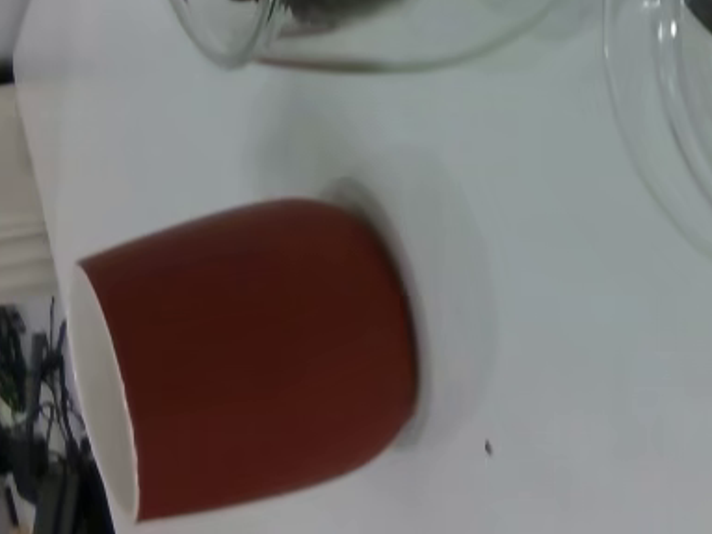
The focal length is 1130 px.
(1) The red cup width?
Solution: 11 cm.
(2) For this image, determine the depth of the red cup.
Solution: 32 cm.
